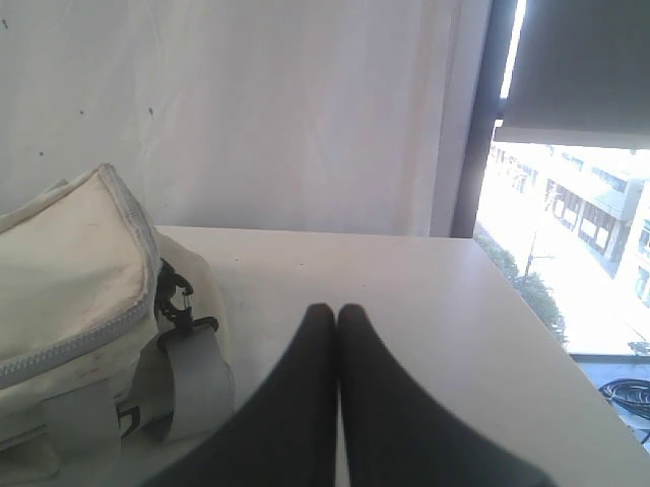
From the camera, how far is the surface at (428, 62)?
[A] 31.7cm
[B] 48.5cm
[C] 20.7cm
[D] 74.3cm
[D] 74.3cm
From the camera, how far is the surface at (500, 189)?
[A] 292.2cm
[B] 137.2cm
[B] 137.2cm
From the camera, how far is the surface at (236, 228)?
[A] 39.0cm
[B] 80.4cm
[B] 80.4cm
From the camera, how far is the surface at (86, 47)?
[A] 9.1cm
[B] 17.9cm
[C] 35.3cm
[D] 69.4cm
[D] 69.4cm
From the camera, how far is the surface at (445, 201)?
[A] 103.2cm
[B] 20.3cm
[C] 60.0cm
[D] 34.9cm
[A] 103.2cm
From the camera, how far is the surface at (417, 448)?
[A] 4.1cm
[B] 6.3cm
[B] 6.3cm
